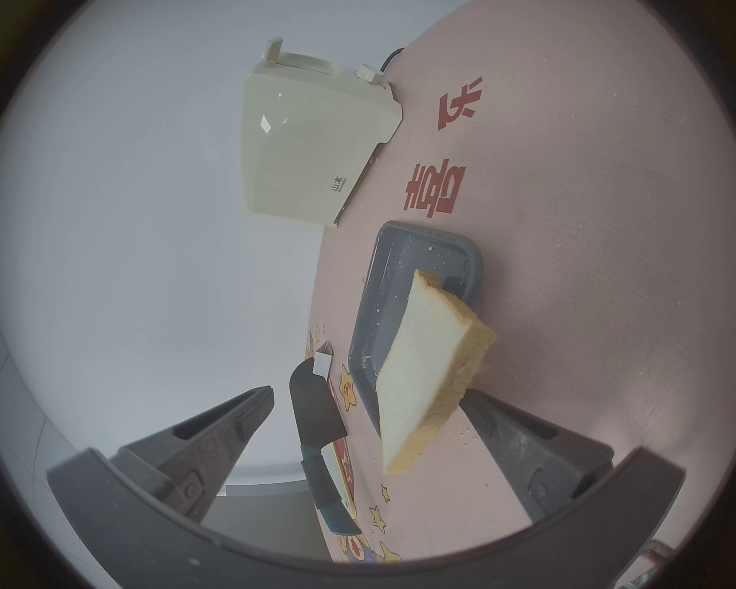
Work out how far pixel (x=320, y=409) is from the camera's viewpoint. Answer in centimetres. 25.8 cm
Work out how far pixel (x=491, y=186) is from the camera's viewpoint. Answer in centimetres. 8.5 cm
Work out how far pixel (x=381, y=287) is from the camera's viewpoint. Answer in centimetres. 17.0 cm
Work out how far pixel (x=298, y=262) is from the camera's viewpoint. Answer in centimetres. 44.4 cm
